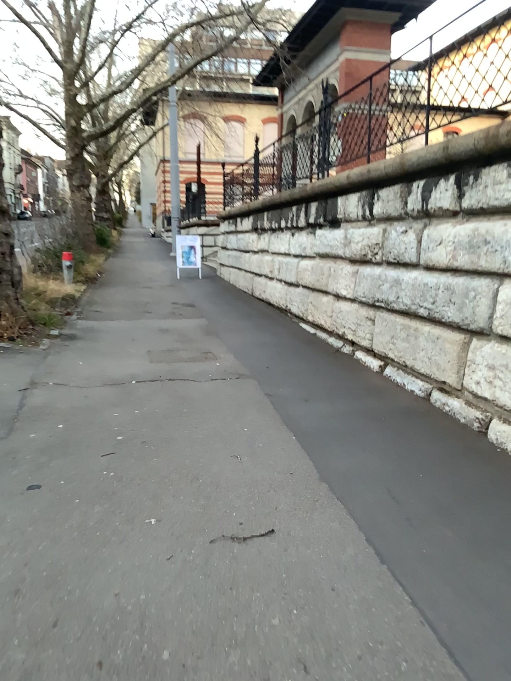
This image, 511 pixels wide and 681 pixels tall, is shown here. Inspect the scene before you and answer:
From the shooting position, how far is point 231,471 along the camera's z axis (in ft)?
11.3

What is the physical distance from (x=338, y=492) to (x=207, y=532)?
80 cm

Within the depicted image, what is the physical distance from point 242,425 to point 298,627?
214 centimetres

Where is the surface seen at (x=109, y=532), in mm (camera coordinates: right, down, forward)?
(-709, 972, 2768)

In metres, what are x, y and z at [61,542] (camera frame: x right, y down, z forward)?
(-0.91, 0.99, 2.68)

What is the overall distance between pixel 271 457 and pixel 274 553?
1062 mm

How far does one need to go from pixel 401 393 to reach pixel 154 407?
2.14m

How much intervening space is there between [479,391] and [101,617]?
3.10 m

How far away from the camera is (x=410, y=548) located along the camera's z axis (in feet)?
8.58

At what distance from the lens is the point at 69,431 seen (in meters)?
4.02

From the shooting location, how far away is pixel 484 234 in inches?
166

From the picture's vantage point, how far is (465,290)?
14.3ft

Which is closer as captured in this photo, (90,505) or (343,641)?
(343,641)

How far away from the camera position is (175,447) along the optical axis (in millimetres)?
3787

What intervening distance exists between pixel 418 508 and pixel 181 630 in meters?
1.44

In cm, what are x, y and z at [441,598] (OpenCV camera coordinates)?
(75, 106, 227)

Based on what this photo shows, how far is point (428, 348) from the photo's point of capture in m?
4.83

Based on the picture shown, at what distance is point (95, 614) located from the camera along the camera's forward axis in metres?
2.19

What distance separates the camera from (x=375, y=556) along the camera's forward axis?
2557 mm
